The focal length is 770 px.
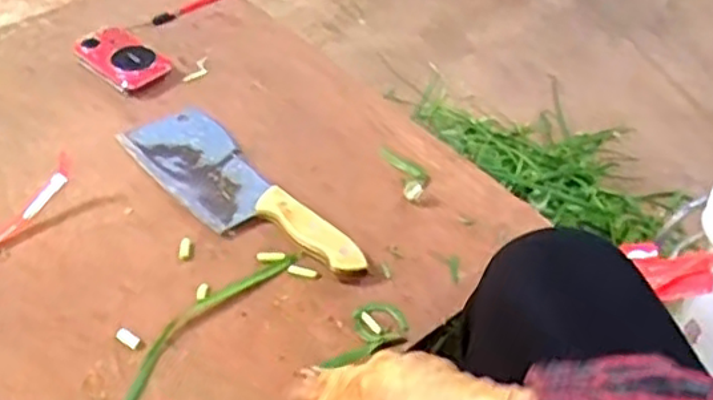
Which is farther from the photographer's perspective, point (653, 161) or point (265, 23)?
point (653, 161)

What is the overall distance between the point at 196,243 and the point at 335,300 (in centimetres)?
13.2

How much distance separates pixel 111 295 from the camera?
0.620m

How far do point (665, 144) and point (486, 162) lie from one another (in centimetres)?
43.4

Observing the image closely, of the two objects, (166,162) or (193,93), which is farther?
(193,93)

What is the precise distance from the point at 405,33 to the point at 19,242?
0.970m

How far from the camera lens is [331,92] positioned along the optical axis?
79.4 cm

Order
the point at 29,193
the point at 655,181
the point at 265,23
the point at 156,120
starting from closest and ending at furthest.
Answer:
1. the point at 29,193
2. the point at 156,120
3. the point at 265,23
4. the point at 655,181

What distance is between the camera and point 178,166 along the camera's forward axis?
2.336 ft

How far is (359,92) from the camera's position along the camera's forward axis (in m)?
0.799

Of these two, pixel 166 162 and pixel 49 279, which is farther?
pixel 166 162

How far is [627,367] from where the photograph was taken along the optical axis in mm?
338

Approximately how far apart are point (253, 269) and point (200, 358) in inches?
3.61

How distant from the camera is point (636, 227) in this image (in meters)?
1.147

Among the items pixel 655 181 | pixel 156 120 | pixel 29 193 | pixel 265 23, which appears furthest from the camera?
pixel 655 181

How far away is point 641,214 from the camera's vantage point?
116.1cm

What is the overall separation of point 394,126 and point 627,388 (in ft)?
1.558

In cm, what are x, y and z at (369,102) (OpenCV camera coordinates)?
(1.3, -10.0, 79.1)

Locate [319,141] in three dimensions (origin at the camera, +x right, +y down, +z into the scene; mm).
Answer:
(-35, -57, 747)

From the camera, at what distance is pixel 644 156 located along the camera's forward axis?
1.272m

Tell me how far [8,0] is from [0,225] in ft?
3.183

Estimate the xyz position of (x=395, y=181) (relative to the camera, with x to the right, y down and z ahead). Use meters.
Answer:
(0.036, -0.017, 0.709)

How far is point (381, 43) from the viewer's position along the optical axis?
57.09 inches
